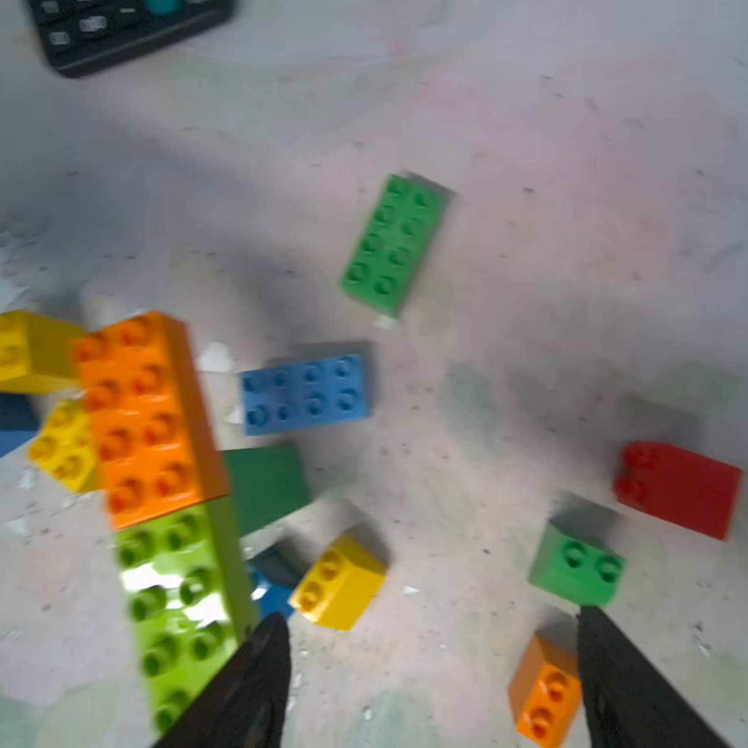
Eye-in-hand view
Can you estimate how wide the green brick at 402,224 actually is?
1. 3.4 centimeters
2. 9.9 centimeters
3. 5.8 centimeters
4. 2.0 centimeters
1.

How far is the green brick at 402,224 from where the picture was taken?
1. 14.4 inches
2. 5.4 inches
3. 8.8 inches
3.

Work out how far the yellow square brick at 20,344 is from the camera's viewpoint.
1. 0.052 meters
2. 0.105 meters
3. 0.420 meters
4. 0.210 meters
4.

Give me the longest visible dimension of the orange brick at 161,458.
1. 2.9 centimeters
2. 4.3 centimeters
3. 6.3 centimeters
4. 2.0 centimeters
3.

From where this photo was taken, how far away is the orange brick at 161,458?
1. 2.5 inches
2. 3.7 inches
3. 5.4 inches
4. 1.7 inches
3.

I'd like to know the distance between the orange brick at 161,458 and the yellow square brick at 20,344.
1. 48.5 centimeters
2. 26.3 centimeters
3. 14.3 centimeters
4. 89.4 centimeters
3.

